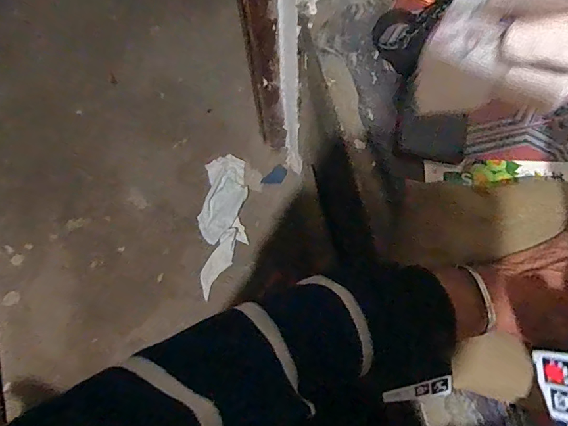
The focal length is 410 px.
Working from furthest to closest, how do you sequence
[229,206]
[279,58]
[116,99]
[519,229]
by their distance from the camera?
1. [116,99]
2. [229,206]
3. [279,58]
4. [519,229]

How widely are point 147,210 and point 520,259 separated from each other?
0.92 metres

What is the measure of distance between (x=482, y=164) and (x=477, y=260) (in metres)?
0.13

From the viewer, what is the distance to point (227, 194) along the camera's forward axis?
3.458 ft

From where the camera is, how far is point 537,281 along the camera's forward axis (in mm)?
357

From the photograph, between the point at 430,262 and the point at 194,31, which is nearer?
the point at 430,262

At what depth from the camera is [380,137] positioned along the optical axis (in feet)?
1.50

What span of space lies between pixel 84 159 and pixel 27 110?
209mm

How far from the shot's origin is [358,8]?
0.51m

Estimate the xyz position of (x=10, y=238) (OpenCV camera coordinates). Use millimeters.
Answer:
(-715, 66, 1059)

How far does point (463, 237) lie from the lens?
15.27 inches

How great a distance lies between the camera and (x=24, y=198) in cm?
107.8

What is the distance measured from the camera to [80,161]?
1.12 metres

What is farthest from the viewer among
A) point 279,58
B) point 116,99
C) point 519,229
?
point 116,99

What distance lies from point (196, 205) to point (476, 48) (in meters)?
0.85

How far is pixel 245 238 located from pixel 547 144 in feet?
2.37

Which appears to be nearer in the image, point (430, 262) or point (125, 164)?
point (430, 262)

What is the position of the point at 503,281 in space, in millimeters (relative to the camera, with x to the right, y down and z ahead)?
(197, 62, 364)

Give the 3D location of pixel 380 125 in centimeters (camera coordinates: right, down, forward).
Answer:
(11.0, -9.9, 46.2)

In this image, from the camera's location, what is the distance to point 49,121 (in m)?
1.13

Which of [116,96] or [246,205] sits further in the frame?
[116,96]

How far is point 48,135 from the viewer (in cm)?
112.4

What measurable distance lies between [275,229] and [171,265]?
0.28 m
